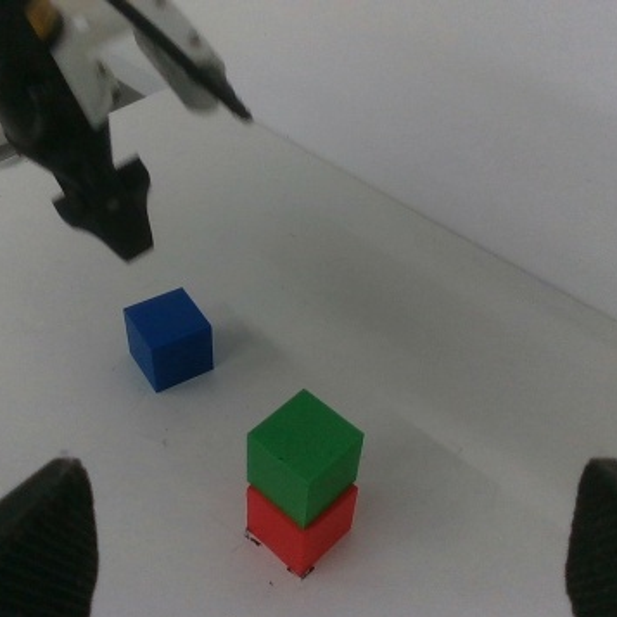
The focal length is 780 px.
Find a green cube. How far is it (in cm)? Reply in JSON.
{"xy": [305, 441], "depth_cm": 45.1}
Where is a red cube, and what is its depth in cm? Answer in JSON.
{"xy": [298, 545], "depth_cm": 48.1}
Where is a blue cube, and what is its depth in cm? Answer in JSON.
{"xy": [166, 322], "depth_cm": 58.1}
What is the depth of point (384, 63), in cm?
70.9
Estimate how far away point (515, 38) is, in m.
0.60
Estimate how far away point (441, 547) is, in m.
0.52
